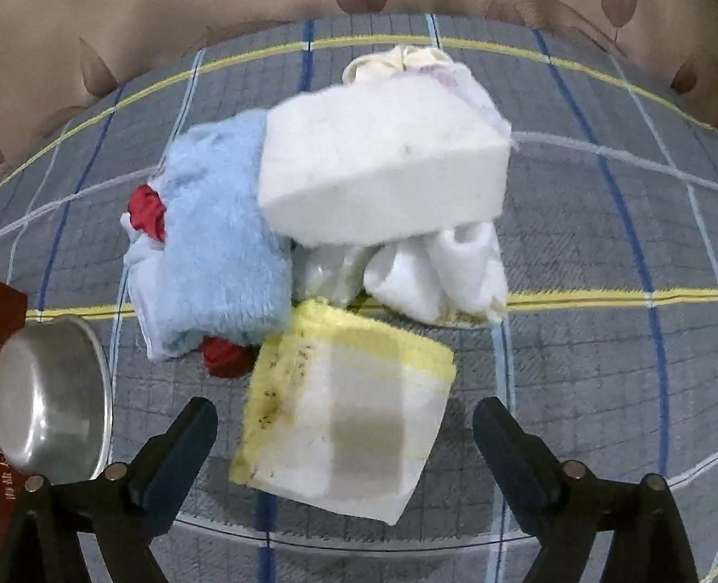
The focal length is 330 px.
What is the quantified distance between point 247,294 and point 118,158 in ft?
0.76

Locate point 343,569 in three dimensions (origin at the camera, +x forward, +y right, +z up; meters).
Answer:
(0.106, -0.005, -0.119)

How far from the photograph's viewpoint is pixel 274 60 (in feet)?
0.70

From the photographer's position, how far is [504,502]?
0.11m

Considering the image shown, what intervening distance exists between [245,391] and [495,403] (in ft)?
0.34

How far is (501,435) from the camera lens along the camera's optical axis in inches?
3.28

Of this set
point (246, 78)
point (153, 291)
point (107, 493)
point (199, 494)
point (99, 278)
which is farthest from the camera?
point (246, 78)

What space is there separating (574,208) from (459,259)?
117mm

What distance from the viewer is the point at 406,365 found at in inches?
4.41

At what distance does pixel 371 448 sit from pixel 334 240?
70 mm

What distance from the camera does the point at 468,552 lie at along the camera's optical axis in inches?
4.13

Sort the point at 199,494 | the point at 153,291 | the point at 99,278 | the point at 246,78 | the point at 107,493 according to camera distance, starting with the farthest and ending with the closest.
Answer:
the point at 246,78, the point at 99,278, the point at 153,291, the point at 199,494, the point at 107,493

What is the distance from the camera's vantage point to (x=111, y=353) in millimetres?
151

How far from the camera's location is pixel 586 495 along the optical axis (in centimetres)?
5.1

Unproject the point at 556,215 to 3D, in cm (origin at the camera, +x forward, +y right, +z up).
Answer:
(15.7, 10.9, 4.3)

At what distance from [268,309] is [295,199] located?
3.4 centimetres

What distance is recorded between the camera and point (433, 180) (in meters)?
0.08

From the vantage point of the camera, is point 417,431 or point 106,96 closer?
point 417,431

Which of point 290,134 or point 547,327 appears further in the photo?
point 547,327

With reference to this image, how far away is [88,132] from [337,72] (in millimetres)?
268

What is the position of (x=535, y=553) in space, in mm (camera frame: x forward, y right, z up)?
(99, 82, -117)

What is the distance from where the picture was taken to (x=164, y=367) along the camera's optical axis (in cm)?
14.5

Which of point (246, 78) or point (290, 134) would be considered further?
point (246, 78)
